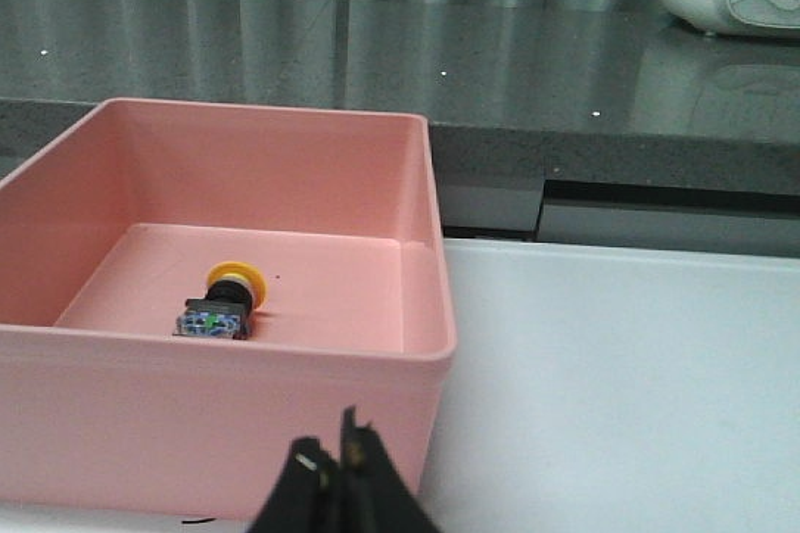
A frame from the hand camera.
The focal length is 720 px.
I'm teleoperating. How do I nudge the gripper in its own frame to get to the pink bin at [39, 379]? 0.115 meters left; 0.060 meters down; 0.154 meters forward
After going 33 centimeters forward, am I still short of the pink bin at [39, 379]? nope
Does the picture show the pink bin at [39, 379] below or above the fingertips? above
